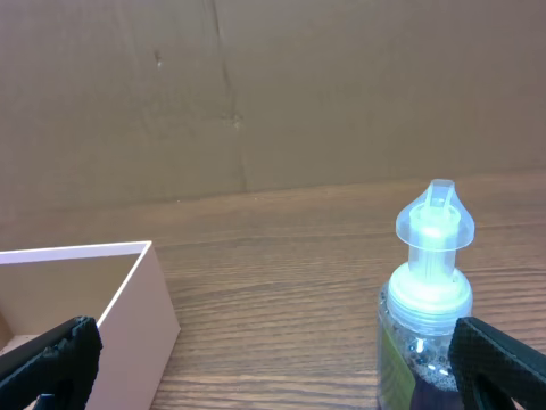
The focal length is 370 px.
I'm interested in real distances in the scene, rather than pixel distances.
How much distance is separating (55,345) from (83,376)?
0.62 inches

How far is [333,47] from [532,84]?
297mm

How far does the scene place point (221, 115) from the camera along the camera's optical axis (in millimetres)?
587

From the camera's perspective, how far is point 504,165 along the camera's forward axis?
593 mm

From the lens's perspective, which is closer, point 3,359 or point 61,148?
point 3,359

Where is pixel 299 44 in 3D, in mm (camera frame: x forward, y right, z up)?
(534, 39, 232)

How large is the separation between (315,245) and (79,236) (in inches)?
14.84

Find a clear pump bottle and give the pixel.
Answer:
(427,313)

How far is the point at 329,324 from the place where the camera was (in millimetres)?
349

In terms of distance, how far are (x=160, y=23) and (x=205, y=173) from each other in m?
0.238

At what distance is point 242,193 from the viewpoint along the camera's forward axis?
0.644m

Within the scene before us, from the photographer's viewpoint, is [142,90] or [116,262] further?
[142,90]

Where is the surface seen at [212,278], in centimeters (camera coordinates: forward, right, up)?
(43.6, -7.2, -8.7)

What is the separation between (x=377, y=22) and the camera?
0.515 meters

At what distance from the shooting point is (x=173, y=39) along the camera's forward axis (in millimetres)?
541

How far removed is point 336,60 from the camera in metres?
0.540

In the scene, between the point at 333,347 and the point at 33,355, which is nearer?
the point at 33,355

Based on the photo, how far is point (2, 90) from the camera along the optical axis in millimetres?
590
